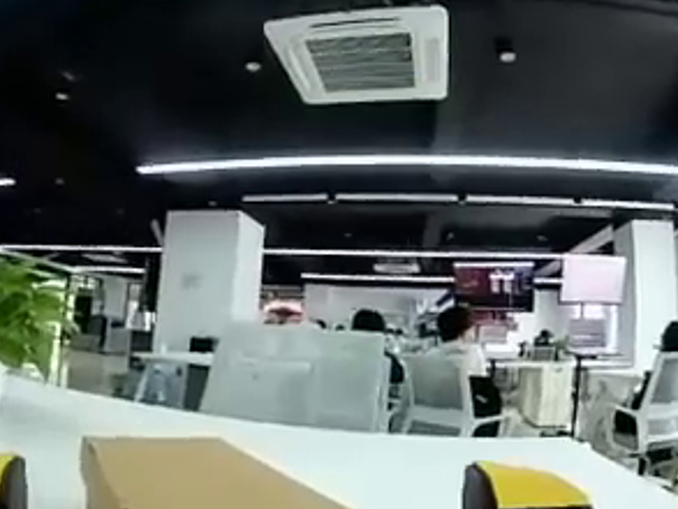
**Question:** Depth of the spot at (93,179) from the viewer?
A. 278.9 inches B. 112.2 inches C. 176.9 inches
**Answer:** C.

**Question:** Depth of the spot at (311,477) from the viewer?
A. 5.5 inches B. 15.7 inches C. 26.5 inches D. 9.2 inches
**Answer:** C.

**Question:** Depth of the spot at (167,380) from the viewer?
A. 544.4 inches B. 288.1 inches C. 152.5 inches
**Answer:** C.

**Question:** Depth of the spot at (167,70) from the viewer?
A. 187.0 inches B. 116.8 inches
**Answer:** B.

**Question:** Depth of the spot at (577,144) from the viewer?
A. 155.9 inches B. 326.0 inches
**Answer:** A.

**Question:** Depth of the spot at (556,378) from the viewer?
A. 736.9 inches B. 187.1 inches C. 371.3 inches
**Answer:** B.

